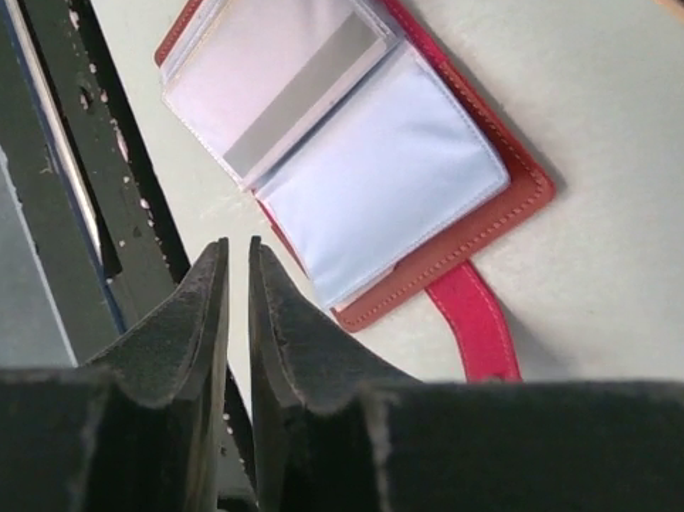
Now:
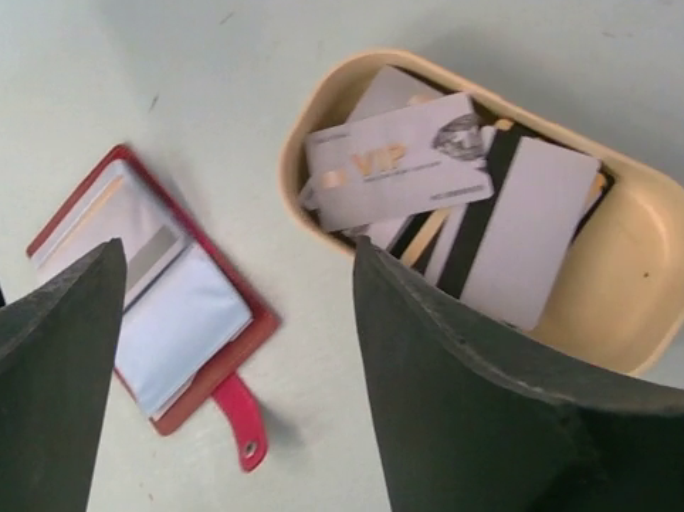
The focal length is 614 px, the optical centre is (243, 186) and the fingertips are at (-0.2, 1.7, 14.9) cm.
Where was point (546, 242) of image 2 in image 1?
out of view
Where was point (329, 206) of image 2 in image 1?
out of view
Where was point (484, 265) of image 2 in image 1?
out of view
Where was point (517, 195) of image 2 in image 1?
out of view
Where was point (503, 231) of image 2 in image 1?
out of view
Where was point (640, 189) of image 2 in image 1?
out of view
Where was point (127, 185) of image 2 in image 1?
out of view
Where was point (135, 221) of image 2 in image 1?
[304, 8]
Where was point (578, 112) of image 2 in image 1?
out of view
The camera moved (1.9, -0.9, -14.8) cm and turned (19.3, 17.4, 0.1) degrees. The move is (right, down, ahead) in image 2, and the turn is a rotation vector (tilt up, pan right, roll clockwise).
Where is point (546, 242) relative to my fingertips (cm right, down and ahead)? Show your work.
Same point in image 1: out of view, so can't triangulate
Depth ≈ 28.2 cm
Right of the camera = (x - centre x) * depth / focal length = (546 - 243) * 28.2 / 614 = 13.9 cm
Down from the camera = (y - centre y) * depth / focal length = (242 - 186) * 28.2 / 614 = 2.6 cm
Offset = (right, down, depth) - fingertips = (13.9, 2.6, 28.2) - (-0.2, 1.7, 14.9) = (14.1, 0.9, 13.3) cm
Would closing now pinch that exact spot? no
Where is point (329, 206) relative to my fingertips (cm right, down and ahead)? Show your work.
Same point in image 1: out of view, so can't triangulate
Depth ≈ 32.1 cm
Right of the camera = (x - centre x) * depth / focal length = (329 - 243) * 32.1 / 614 = 4.5 cm
Down from the camera = (y - centre y) * depth / focal length = (206 - 186) * 32.1 / 614 = 1.0 cm
Offset = (right, down, depth) - fingertips = (4.5, 1.0, 32.1) - (-0.2, 1.7, 14.9) = (4.7, -0.7, 17.2) cm
Would closing now pinch that exact spot? no
